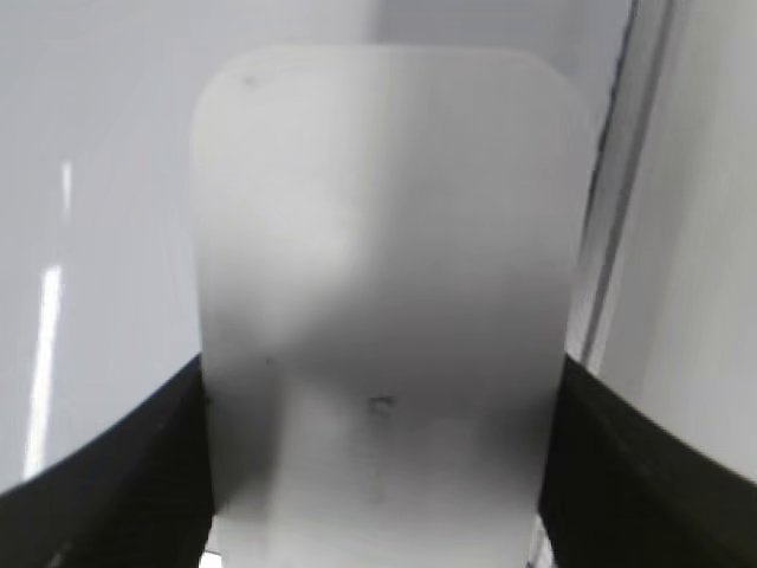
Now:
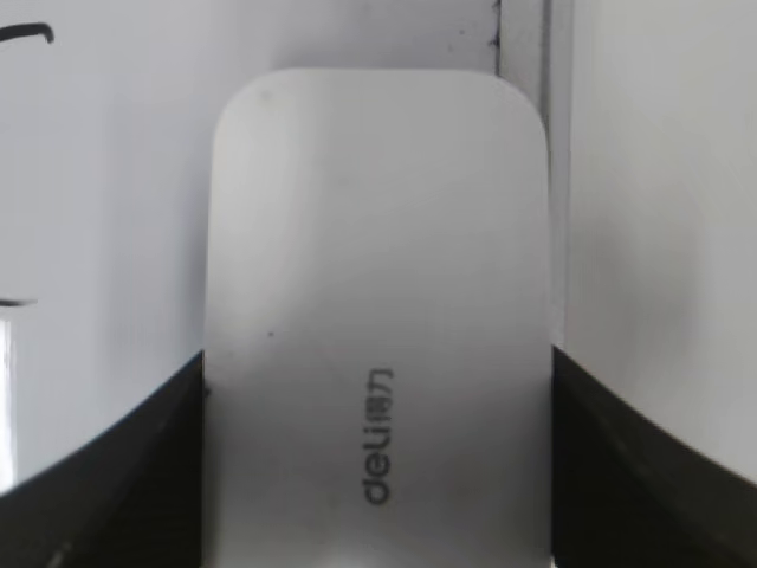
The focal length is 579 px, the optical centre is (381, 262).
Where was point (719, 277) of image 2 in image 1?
out of view
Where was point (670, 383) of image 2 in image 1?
out of view
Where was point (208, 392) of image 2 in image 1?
on the gripper
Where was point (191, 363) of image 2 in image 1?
on the gripper
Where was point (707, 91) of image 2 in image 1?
out of view
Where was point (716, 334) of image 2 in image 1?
out of view
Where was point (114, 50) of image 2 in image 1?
out of view
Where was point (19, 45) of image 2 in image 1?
out of view
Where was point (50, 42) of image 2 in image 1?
out of view
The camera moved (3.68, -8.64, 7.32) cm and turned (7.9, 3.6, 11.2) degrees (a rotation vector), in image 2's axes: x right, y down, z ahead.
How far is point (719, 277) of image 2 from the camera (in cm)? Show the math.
Match in image 1: out of view, so can't triangulate
Depth by eye: about 15.6 cm
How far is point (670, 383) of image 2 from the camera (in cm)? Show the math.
Match in image 1: out of view, so can't triangulate
Depth by eye: about 15.6 cm
